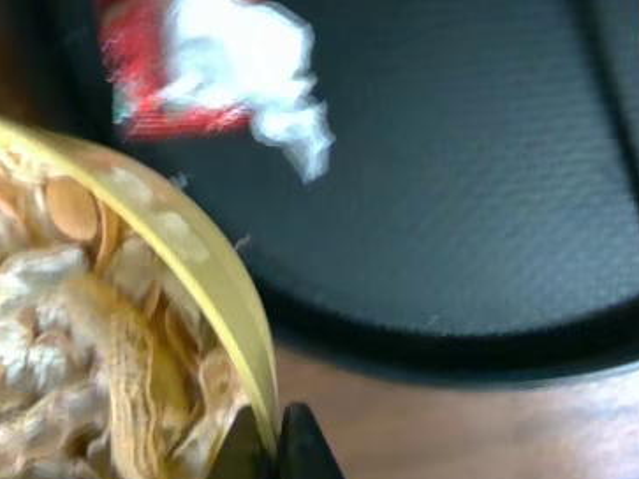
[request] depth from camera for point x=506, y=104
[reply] 8.6 in from the camera.
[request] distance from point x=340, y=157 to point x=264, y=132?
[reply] ~1.2 in
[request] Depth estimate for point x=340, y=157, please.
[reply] Roughly 8.7 in from the viewpoint.
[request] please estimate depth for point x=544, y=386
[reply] Estimated at 9.7 in.
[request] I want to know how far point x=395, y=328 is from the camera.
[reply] Around 9.7 in.
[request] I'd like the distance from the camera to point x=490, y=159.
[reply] Around 8.9 in.
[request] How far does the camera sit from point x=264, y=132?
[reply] 8.4 in, roughly.
